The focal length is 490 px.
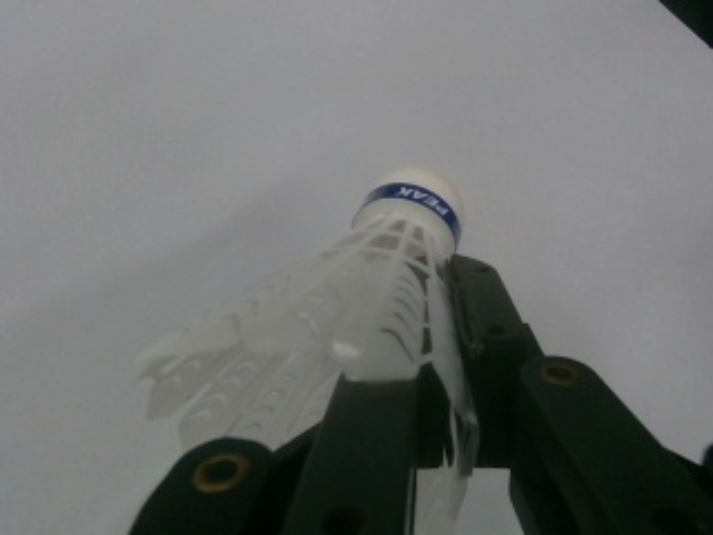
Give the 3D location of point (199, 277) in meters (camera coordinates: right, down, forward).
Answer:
(-0.047, 0.003, 0.149)

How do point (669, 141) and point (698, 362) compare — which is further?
point (669, 141)

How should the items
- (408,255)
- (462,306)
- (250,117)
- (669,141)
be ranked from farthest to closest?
(669,141)
(250,117)
(408,255)
(462,306)

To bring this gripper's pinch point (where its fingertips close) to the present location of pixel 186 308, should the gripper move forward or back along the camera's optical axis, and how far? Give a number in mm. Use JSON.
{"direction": "forward", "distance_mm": 30}

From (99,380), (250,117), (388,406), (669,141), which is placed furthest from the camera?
(669,141)

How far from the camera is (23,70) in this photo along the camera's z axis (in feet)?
0.530

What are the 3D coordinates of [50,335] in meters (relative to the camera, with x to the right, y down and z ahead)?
(-0.080, 0.018, 0.133)

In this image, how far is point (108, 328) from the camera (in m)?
0.137

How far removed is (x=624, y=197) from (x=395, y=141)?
0.366 feet

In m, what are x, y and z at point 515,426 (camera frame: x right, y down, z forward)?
(0.025, 0.025, 0.073)

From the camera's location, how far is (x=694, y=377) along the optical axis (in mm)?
182

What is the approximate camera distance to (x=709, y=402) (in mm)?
179

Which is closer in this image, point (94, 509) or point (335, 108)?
point (94, 509)

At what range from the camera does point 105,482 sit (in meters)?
0.123

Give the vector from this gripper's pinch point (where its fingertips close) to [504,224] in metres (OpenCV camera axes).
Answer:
(0.040, -0.025, 0.076)

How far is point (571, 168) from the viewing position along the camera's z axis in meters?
0.211

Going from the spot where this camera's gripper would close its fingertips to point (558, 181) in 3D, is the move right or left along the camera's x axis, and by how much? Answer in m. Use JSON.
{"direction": "right", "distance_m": 0.070}

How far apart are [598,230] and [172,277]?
0.168 m

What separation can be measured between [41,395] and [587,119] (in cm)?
24.0

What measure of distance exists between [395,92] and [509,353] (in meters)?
0.153

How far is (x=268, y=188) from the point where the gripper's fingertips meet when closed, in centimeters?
8.1

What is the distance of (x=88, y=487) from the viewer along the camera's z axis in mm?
122

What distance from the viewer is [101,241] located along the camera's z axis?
0.146m

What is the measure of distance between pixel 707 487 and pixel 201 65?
189 mm

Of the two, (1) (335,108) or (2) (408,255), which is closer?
(2) (408,255)

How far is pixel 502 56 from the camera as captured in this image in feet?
0.752
